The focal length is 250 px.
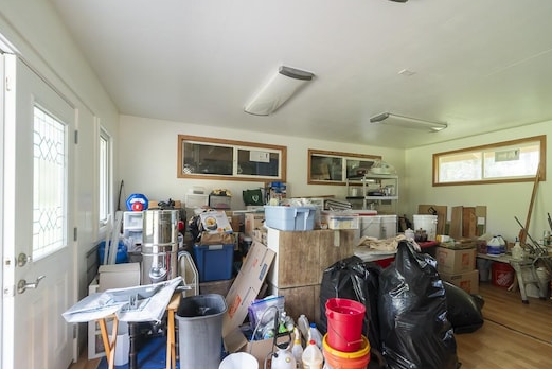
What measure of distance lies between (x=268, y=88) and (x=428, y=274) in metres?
2.21

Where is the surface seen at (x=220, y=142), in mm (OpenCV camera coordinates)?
(-898, -684, 4404)

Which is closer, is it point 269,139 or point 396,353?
point 396,353

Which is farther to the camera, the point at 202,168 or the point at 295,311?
the point at 202,168

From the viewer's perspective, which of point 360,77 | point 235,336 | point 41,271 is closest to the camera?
point 41,271

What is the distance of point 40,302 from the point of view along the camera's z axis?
157 centimetres

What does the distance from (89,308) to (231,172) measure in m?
3.08

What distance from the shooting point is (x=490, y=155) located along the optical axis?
4240 mm

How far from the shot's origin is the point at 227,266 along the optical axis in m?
2.91

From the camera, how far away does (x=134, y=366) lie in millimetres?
1912

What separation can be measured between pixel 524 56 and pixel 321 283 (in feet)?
8.25

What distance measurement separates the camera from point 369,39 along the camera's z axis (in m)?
1.88

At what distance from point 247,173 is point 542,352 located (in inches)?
163

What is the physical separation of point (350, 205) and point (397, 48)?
2785mm

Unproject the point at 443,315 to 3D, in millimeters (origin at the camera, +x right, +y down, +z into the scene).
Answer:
(1200, 937, 1679)

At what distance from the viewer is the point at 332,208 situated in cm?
420

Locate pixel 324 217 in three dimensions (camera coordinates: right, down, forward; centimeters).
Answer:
(52, 35, 259)

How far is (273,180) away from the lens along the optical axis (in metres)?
4.70

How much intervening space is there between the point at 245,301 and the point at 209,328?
34.0 inches

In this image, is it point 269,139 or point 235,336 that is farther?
point 269,139

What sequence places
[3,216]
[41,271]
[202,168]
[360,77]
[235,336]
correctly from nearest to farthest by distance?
[3,216]
[41,271]
[235,336]
[360,77]
[202,168]

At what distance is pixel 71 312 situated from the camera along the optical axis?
1449mm

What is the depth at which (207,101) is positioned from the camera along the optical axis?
10.6ft
